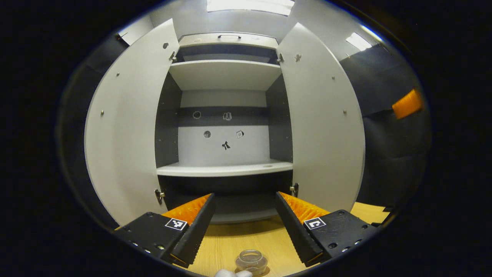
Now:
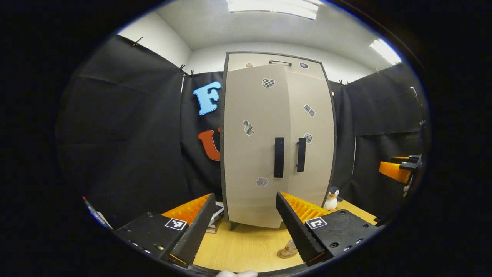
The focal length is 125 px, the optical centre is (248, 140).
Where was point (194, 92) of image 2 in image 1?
hidden
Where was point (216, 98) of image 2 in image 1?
hidden
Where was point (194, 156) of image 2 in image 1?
hidden
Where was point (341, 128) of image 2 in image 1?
hidden
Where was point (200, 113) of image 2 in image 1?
hidden
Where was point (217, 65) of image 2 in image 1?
hidden
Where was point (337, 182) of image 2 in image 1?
hidden
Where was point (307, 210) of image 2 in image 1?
on the gripper
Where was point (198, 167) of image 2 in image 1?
hidden
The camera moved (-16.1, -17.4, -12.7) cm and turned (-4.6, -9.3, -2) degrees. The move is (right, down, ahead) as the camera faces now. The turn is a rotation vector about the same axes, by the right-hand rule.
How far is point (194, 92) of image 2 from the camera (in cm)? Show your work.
Same point in image 1: hidden, so can't triangulate
Estimated depth ≈ 96.0 cm
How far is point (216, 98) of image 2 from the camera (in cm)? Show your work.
Same point in image 1: hidden, so can't triangulate
Estimated depth ≈ 98.4 cm
